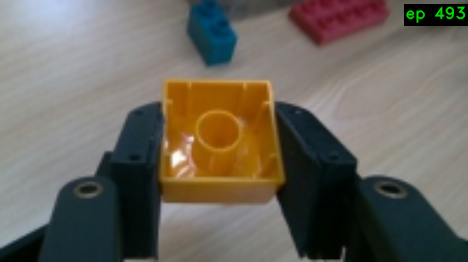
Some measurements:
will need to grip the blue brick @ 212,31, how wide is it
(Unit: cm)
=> 2.4 cm.
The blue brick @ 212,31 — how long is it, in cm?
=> 3.8 cm.
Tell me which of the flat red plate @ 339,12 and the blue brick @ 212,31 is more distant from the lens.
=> The flat red plate.
